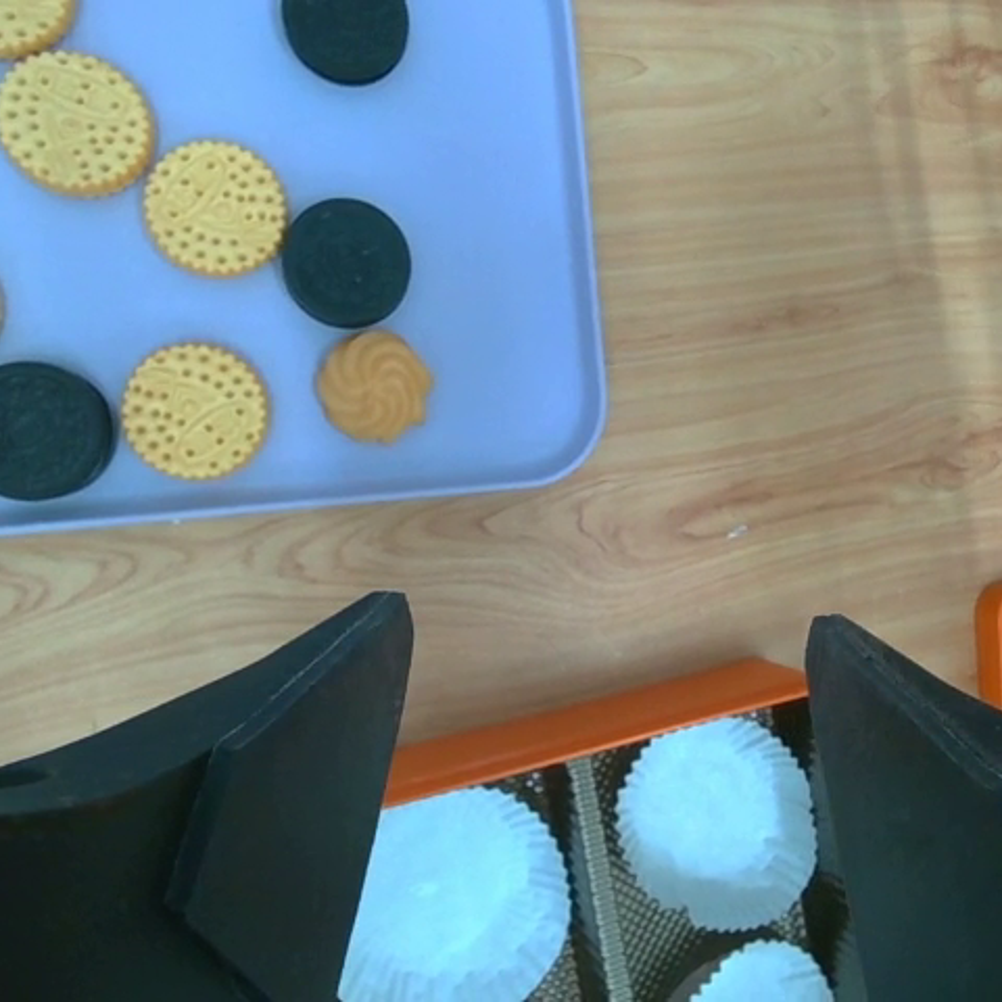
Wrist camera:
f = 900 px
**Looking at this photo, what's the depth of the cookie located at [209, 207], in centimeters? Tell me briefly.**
The cookie located at [209, 207] is at a depth of 31.6cm.

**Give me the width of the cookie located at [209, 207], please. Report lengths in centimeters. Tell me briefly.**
The estimated width of the cookie located at [209, 207] is 4.8cm.

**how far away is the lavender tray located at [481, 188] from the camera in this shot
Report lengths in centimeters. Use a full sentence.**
Relative to the camera, the lavender tray located at [481, 188] sits at a depth of 35.6cm.

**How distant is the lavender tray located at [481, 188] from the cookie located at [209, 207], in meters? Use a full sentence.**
The estimated distance from the lavender tray located at [481, 188] to the cookie located at [209, 207] is 0.101m.

